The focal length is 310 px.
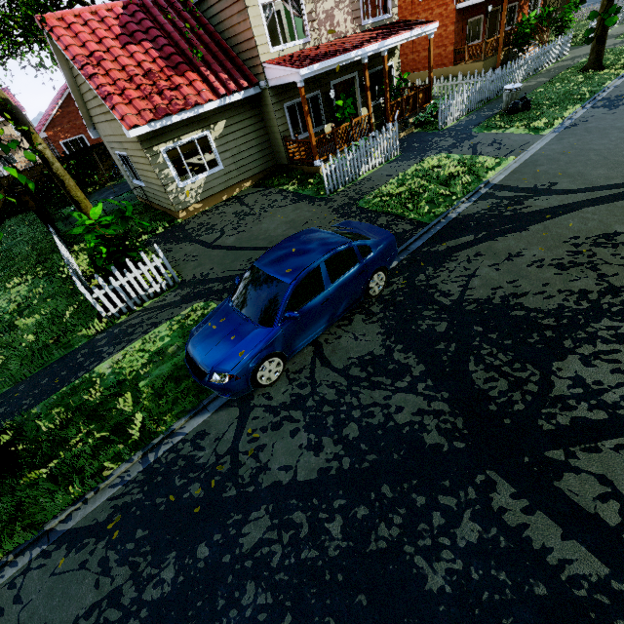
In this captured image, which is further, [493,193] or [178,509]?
[493,193]

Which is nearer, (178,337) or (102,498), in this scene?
(102,498)

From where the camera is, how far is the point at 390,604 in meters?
2.97

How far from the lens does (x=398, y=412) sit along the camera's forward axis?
4406mm

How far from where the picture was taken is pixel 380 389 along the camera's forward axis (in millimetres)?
4758

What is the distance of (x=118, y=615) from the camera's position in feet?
11.2

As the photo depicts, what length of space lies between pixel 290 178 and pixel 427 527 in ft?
40.3

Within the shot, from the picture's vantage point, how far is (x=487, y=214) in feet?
25.7

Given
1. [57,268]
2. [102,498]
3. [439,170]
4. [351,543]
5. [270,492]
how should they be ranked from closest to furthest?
[351,543], [270,492], [102,498], [439,170], [57,268]

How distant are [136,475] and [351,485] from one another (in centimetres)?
324

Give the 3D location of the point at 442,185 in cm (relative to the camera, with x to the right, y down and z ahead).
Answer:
(398, -386, 953)

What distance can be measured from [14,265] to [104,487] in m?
13.0

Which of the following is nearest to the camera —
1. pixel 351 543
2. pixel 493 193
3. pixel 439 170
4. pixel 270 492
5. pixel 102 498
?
pixel 351 543

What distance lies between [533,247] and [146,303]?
361 inches

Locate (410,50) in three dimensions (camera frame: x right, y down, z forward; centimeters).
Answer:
(701, -1854, 2209)

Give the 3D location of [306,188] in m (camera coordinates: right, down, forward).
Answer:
(-0.20, -4.65, 11.77)

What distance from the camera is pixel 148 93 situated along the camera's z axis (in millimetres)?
10258

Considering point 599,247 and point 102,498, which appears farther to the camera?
point 599,247

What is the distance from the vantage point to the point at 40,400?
20.7 ft

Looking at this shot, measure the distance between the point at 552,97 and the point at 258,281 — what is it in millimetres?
16153

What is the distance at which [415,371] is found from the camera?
191 inches

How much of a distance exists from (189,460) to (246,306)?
254 centimetres

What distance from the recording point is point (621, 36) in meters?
19.5
